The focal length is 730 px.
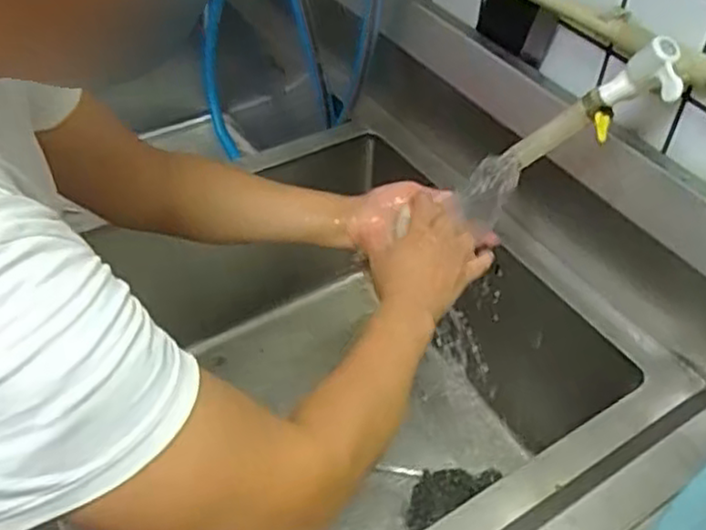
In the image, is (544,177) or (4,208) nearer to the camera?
(4,208)

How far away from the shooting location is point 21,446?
324mm

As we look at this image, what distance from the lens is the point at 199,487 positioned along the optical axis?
1.253 ft

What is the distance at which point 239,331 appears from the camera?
3.619ft

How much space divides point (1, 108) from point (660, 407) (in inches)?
24.49

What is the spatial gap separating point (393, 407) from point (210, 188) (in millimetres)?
271

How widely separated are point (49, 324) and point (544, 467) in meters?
0.48

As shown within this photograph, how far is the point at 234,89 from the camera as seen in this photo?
1.46 m

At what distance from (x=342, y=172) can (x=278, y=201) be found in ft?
1.02

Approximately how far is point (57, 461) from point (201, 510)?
86 mm

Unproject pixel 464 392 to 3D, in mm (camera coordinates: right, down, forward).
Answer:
(140, 160, 919)

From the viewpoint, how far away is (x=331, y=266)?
1092 millimetres

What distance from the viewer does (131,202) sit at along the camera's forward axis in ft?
2.15

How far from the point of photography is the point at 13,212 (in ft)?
1.06

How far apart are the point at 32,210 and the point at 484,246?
0.47 metres

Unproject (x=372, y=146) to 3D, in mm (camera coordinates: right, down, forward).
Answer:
(27, -165, 1011)

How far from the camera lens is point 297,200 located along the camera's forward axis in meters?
0.71

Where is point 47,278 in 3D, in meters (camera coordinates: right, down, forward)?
(-0.134, 0.006, 0.323)

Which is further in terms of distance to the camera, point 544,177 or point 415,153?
point 415,153

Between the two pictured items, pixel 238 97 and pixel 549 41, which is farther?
pixel 238 97

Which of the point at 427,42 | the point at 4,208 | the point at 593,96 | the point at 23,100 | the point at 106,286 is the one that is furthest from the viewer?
the point at 427,42

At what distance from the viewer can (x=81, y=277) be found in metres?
0.34

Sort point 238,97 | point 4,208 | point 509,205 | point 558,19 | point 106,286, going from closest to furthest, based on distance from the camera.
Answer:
point 4,208
point 106,286
point 509,205
point 558,19
point 238,97
